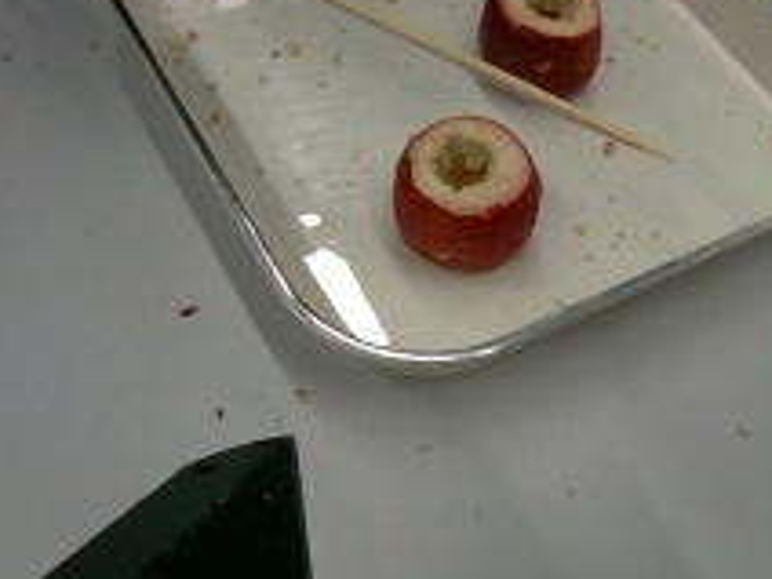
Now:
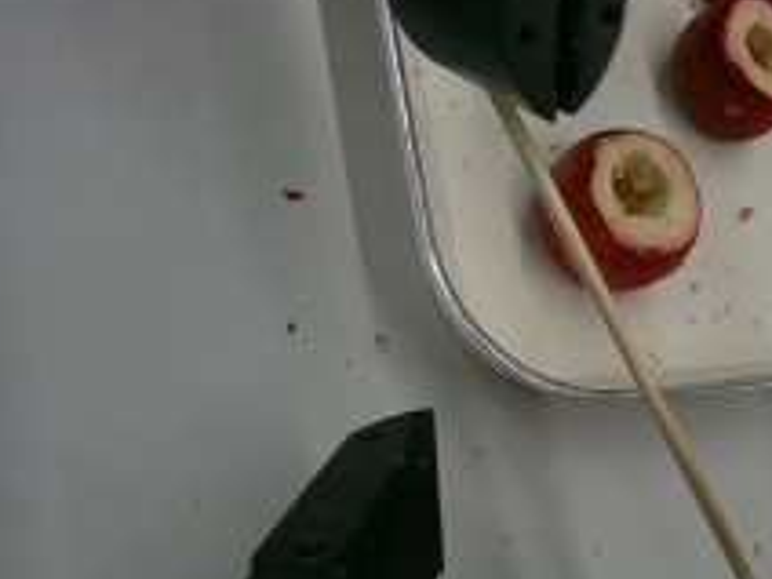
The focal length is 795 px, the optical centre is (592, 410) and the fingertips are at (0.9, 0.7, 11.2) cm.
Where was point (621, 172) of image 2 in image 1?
[447, 161]
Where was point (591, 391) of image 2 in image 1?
[481, 346]
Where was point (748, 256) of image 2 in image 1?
[626, 182]
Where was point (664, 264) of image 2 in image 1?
[519, 216]
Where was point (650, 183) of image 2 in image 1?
[479, 159]
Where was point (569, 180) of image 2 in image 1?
[399, 187]
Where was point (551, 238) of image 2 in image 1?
[414, 245]
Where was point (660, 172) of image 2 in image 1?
[480, 143]
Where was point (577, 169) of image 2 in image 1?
[401, 176]
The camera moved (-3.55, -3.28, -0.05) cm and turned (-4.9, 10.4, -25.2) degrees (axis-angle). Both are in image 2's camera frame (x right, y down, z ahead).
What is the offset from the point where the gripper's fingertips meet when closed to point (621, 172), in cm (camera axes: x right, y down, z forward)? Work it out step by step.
In image 1: (447, 161)
Lens distortion: small
Without the rotation = (447, 161) rotated by (4.9, -10.4, 25.2) degrees = (435, 1)
Shift in x = 435 - 621 = -186 px
Pixels from centre = 435 - 592 = -157 px
Depth = (focal length · move right - pixels from centre · move ahead) / shift = (795 · (-3.55) - (-157) · (-0.05)) / (-186) = (-2822.25 - 7.85) / (-186) = -2830.1 / (-186) = 15.2 cm
Right of the camera = (x - centre x) · depth / focal length = (621 - 592) · 15.2 / 795 = 0.6 cm
Down from the camera = (y - centre y) · depth / focal length = (172 - 410) · 15.2 / 795 = -4.6 cm
Offset = (right, down, depth) - fingertips = (0.6, -4.6, 15.2) - (0.9, 0.7, 11.2) = (-0.3, -5.3, 4.0) cm
Between the fingers? no
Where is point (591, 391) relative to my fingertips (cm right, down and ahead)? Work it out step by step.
In image 1: (481, 346)
Lens distortion: small
Without the rotation = (481, 346) rotated by (4.9, -10.4, 25.2) degrees = (386, 199)
Shift in x = 386 - 591 = -205 px
Pixels from centre = 386 - 592 = -206 px
Depth = (focal length · move right - pixels from centre · move ahead) / shift = (795 · (-3.55) - (-206) · (-0.05)) / (-205) = (-2822.25 - 10.3) / (-205) = -2832.55 / (-205) = 13.8 cm
Right of the camera = (x - centre x) · depth / focal length = (591 - 592) · 13.8 / 795 = 0.0 cm
Down from the camera = (y - centre y) · depth / focal length = (391 - 410) · 13.8 / 795 = -0.3 cm
Offset = (right, down, depth) - fingertips = (0.0, -0.3, 13.8) - (0.9, 0.7, 11.2) = (-0.9, -1.0, 2.6) cm
Between the fingers? no
